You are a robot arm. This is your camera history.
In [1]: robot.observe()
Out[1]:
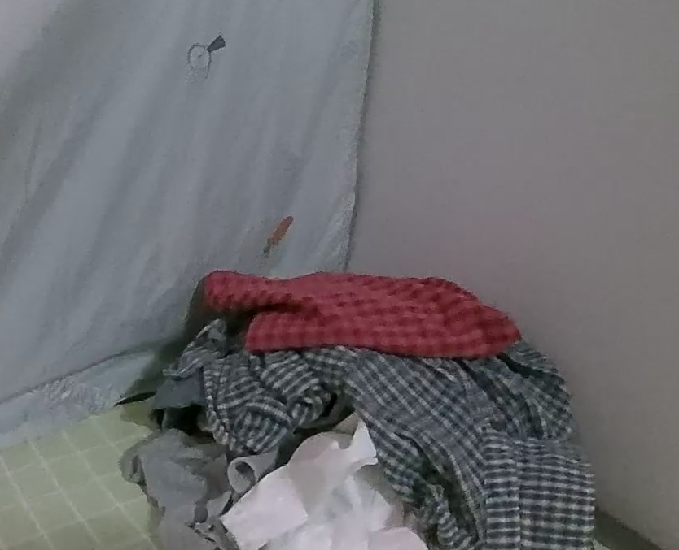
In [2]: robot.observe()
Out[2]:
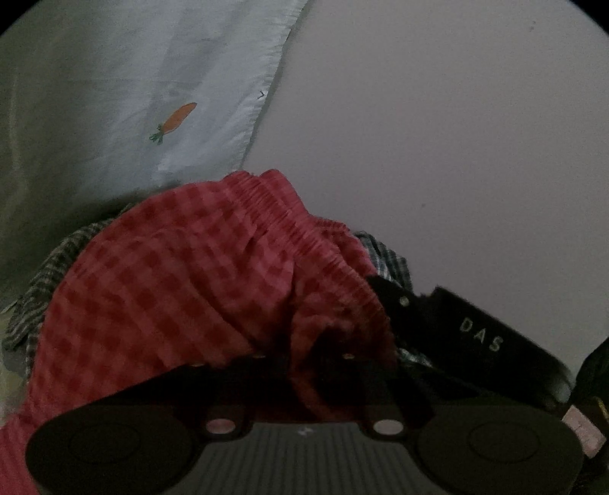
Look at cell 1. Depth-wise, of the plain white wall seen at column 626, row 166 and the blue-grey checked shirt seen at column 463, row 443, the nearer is the blue-grey checked shirt.
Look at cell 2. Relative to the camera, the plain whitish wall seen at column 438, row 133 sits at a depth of nine inches.
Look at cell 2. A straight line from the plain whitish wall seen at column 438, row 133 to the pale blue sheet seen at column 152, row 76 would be ten inches long.
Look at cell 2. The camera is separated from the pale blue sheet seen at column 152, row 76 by seven inches.
